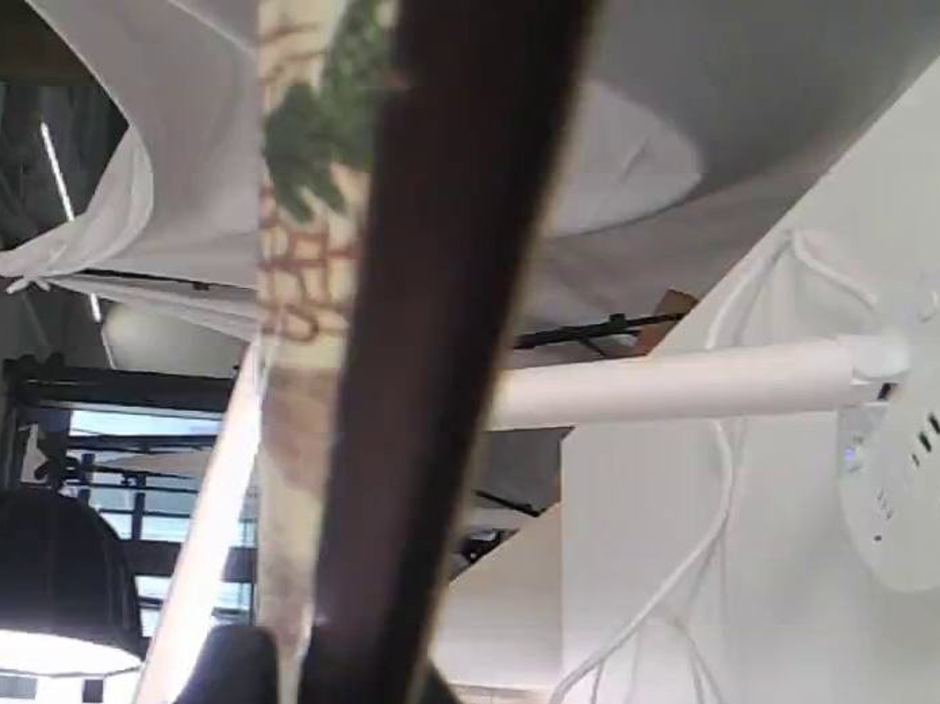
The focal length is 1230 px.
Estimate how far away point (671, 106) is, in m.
1.901
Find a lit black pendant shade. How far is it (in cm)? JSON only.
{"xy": [14, 583], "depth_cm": 355.7}
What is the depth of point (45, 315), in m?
6.853
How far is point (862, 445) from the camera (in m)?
0.576
